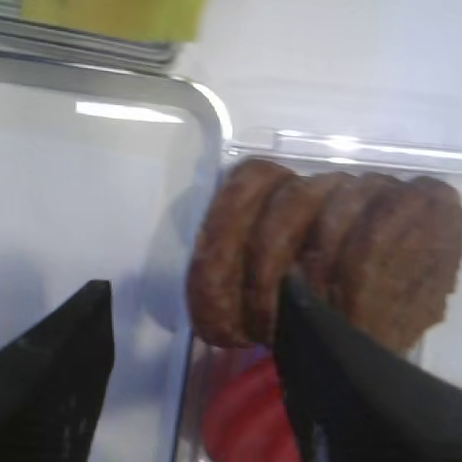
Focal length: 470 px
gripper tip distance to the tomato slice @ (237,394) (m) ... 0.111
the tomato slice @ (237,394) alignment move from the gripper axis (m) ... 0.020 to the right, 0.086 down
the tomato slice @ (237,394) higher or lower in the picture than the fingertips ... lower
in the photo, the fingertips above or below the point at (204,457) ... above
